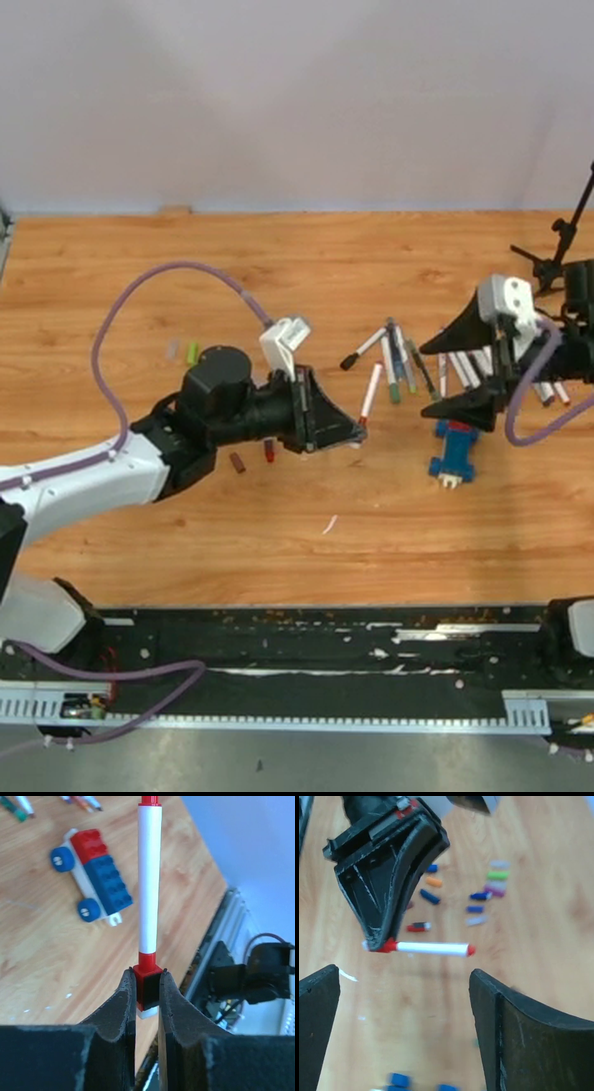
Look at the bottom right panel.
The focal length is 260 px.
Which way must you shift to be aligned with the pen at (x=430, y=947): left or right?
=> right
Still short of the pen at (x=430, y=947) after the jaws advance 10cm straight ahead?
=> nope
